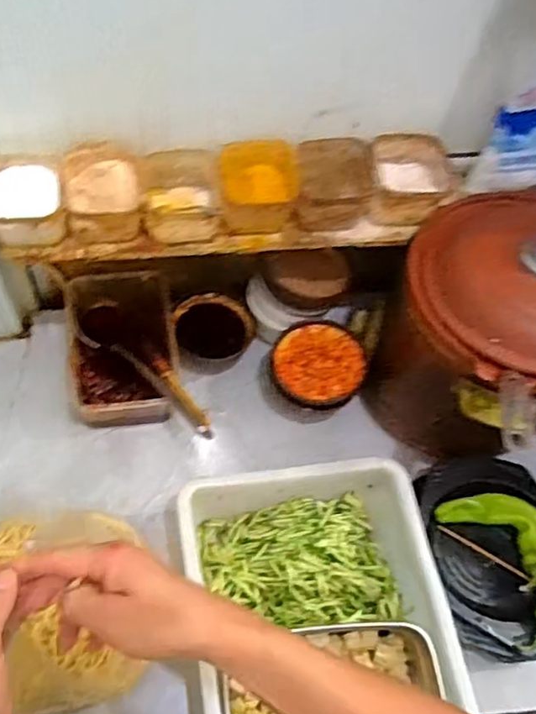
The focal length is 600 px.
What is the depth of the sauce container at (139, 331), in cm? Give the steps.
Edge pixels: (121, 272), (121, 425)
Actual size ≈ 20.2 cm
Apparent size = 425 - 272 = 153 px
Depth = focal length * actual size / apparent size = 600 * 20.2 / 153 = 79.2 cm
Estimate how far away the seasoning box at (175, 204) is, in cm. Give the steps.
Edge pixels: (179, 149), (179, 245)
Actual size ≈ 10.2 cm
Apparent size = 245 - 149 = 96 px
Depth = focal length * actual size / apparent size = 600 * 10.2 / 96 = 63.8 cm
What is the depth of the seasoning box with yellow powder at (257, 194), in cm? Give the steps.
Edge pixels: (255, 140), (255, 236)
Actual size ≈ 10.3 cm
Apparent size = 236 - 140 = 96 px
Depth = focal length * actual size / apparent size = 600 * 10.3 / 96 = 64.4 cm
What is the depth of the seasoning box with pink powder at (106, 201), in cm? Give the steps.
Edge pixels: (101, 143), (101, 246)
Actual size ≈ 10.9 cm
Apparent size = 246 - 143 = 103 px
Depth = focal length * actual size / apparent size = 600 * 10.9 / 103 = 63.5 cm
